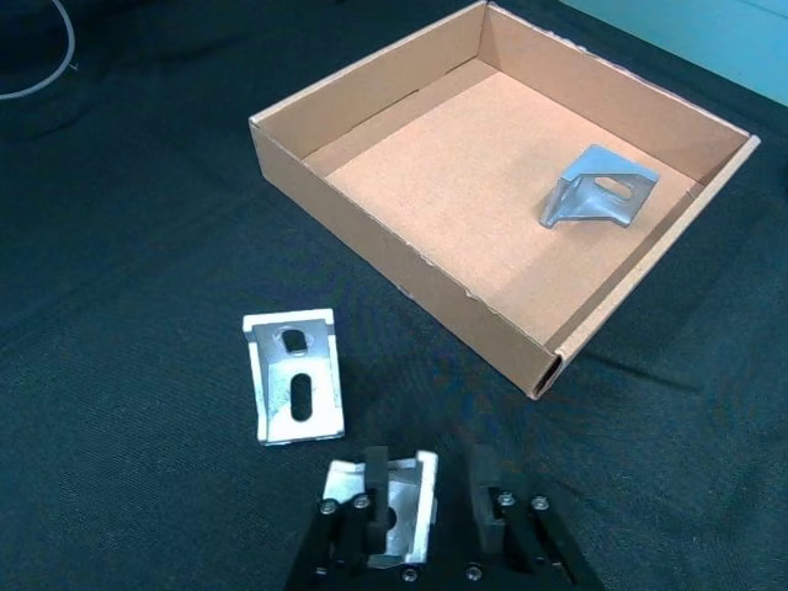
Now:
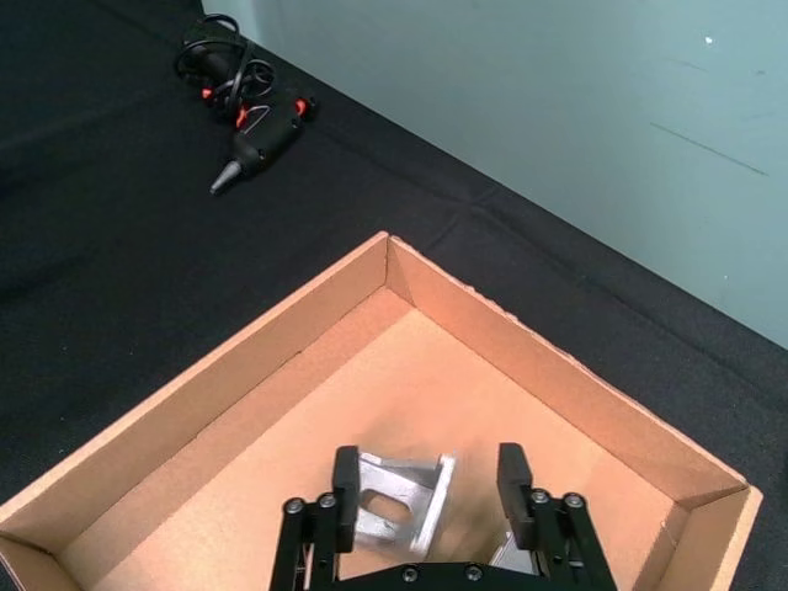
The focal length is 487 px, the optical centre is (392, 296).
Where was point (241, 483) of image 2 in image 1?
[388, 152]
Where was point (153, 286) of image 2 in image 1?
[301, 52]
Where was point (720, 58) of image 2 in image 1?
out of view
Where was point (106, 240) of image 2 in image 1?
[259, 25]
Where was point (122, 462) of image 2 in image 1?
[315, 118]
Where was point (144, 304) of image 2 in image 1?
[297, 62]
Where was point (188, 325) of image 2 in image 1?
hidden
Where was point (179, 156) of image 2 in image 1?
out of view
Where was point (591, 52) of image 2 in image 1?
out of view
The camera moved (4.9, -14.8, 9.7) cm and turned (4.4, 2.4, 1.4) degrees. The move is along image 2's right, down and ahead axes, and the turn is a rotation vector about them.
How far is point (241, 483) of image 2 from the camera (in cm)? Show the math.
In image 1: (388, 152)
Lens distortion: small
Without the rotation = (388, 152) rotated by (-4.4, -2.4, -1.4) degrees = (365, 192)
Shift in y = 192 - 483 = -291 px
Pixels from centre = 192 - 296 = -104 px
Depth = (focal length * move down - pixels from centre * move ahead) / shift = (487 * (-14.8) - (-104) * 9.7) / (-291) = (-7207.6 - (-1008.8)) / (-291) = -6198.8 / (-291) = 21.3 cm
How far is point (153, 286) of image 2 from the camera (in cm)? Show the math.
In image 1: (301, 52)
Lens distortion: small
Without the rotation = (301, 52) rotated by (-4.4, -2.4, -1.4) degrees = (278, 98)
Shift in y = 98 - 286 = -188 px
Pixels from centre = 98 - 296 = -198 px
Depth = (focal length * move down - pixels from centre * move ahead) / shift = (487 * (-14.8) - (-198) * 9.7) / (-188) = (-7207.6 - (-1920.6)) / (-188) = -5287 / (-188) = 28.1 cm
